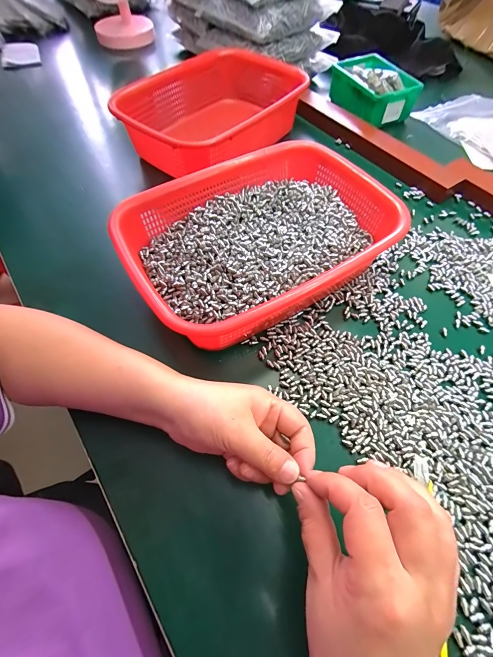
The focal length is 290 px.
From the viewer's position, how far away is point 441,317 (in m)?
0.329

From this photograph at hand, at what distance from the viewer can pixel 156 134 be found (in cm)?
39.3

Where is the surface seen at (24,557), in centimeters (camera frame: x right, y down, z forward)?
(-14.7, 15.2, 18.7)

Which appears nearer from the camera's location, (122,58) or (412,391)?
(412,391)

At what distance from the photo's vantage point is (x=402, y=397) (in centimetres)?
27.7

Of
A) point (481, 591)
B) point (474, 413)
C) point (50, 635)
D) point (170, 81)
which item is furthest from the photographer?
point (170, 81)

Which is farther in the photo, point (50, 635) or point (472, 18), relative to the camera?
point (472, 18)

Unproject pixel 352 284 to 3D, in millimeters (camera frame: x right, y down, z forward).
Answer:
(128, -51, 353)

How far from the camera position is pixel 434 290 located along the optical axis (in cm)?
35.2

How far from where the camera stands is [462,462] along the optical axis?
244 mm

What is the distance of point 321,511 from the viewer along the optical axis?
0.572 feet

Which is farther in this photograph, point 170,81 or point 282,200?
point 170,81

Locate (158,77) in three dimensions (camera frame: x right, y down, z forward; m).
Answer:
(-0.139, -0.396, 0.494)

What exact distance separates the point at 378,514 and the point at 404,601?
3.5 cm

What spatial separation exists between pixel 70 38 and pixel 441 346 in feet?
3.630

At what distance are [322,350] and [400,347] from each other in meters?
0.084

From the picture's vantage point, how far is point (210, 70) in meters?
0.553

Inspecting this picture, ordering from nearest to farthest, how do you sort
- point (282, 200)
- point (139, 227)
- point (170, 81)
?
1. point (139, 227)
2. point (282, 200)
3. point (170, 81)

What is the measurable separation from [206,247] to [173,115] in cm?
40.1

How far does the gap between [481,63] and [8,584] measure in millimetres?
1189

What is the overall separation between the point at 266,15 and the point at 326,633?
2.571 feet

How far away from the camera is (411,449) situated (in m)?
0.248

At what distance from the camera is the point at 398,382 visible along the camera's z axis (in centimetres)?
28.6
